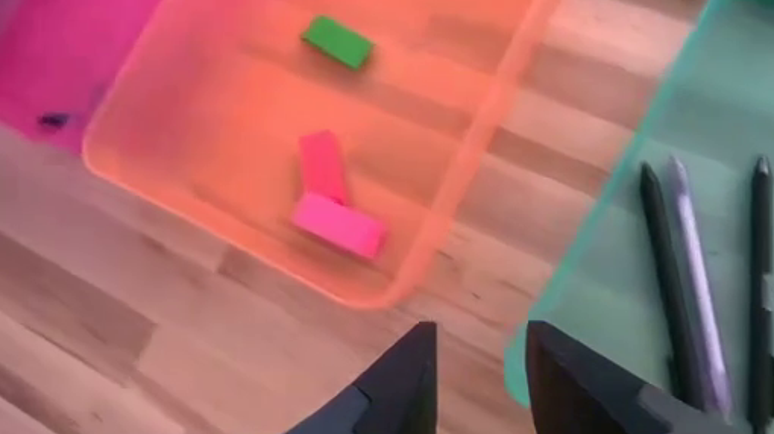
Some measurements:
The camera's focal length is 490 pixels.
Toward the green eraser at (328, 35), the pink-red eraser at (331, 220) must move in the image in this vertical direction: up.
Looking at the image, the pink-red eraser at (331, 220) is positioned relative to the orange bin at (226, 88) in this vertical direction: down.
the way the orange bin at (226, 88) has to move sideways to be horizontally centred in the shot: right.
